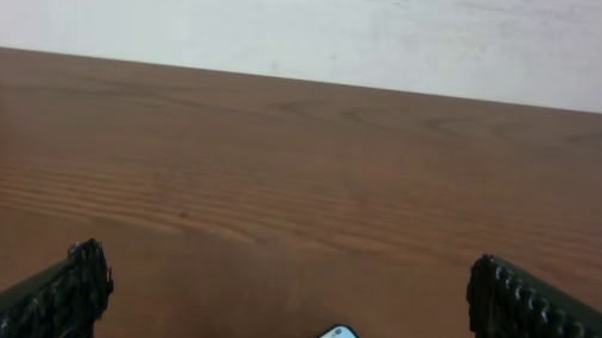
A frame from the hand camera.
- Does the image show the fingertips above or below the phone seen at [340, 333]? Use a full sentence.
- In the image, the fingertips are above the phone seen at [340, 333].
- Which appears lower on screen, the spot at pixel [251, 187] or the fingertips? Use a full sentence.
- The fingertips are lower in the picture.
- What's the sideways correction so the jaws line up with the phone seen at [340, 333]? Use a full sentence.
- The lateral move that lines the hand up with the phone seen at [340, 333] is 0.034 m to the right.
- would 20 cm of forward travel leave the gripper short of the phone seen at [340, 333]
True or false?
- False.
